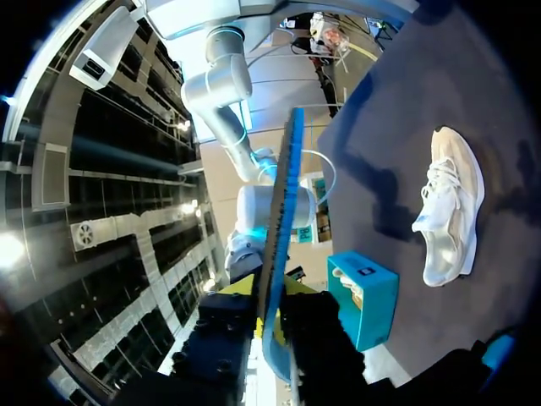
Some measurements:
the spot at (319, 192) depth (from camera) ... 2.03 metres
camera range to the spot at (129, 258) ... 3.41 metres
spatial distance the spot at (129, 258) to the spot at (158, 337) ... 2.51 metres
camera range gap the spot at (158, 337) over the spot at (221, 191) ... 1.07 metres
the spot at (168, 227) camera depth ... 5.25 metres
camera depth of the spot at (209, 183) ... 2.27 metres
